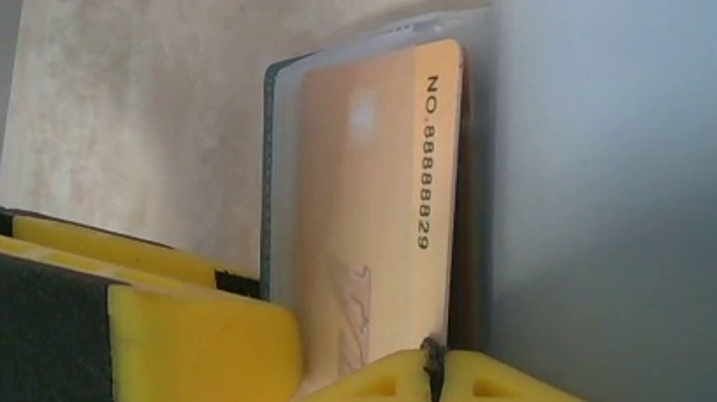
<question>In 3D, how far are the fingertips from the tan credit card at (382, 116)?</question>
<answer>4.2 centimetres</answer>
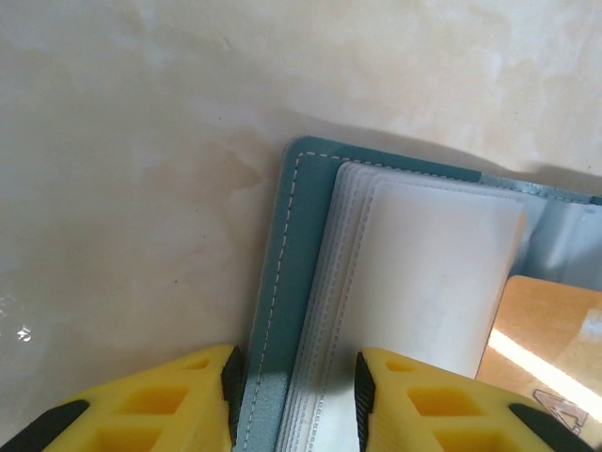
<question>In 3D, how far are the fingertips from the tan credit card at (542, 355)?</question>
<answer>7.4 centimetres</answer>
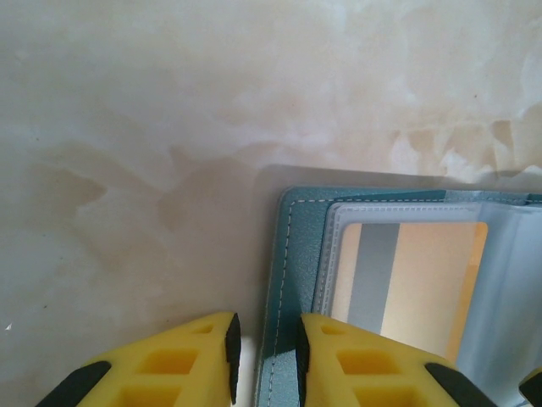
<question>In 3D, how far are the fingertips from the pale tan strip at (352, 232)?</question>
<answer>3.6 centimetres</answer>
